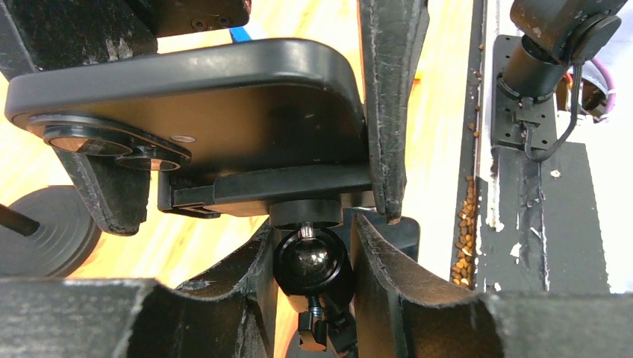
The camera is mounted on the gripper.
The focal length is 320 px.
- the surface at (336,97) distance to camera: 0.06 meters
- the surface at (25,107) camera range: 0.06 meters
- the surface at (384,111) → the surface at (126,222) length: 0.08 meters
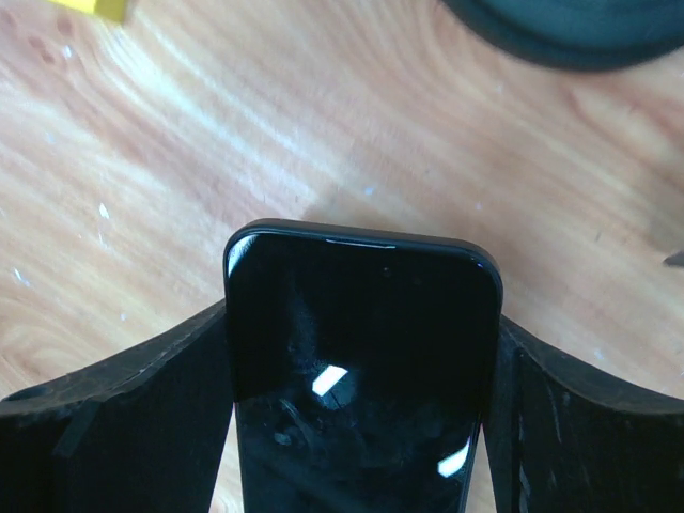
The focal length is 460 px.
- the surface at (576,185) distance to camera: 0.14 meters
- the surface at (305,33) camera range: 0.14 meters
- the surface at (393,384) → the surface at (86,269) length: 0.11 meters
